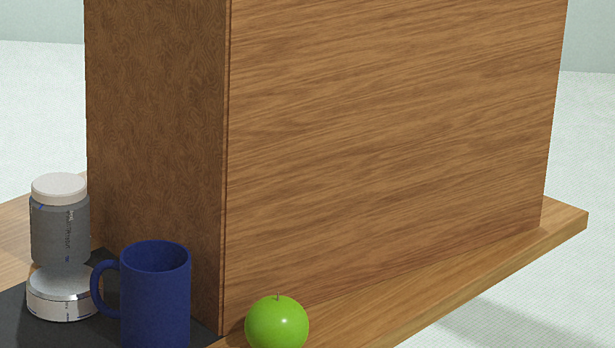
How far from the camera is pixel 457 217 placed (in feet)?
5.880

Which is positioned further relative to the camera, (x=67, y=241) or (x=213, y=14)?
(x=67, y=241)

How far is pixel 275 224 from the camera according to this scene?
1606 millimetres

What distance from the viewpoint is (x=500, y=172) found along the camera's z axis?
181.1 centimetres

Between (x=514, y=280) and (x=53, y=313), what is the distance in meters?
1.643

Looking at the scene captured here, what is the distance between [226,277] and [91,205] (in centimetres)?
27.9

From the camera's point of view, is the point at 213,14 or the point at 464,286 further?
the point at 464,286

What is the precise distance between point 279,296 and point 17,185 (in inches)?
75.46

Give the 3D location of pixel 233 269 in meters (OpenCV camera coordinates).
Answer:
(-0.080, 0.103, 1.592)

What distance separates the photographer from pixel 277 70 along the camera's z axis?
5.008ft

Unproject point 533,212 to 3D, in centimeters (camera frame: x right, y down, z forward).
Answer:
(28.8, 4.9, 188.1)

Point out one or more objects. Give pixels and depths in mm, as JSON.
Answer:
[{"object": "can", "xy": [62, 293], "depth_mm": 1620}, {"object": "mug", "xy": [150, 294], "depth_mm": 1540}]

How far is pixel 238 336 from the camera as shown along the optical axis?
1627 millimetres

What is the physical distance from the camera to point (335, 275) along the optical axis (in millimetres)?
1696

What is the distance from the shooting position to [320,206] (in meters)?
1.640

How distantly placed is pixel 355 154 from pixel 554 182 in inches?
77.81

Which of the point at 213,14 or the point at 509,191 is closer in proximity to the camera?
the point at 213,14

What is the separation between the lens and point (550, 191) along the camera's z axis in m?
3.500
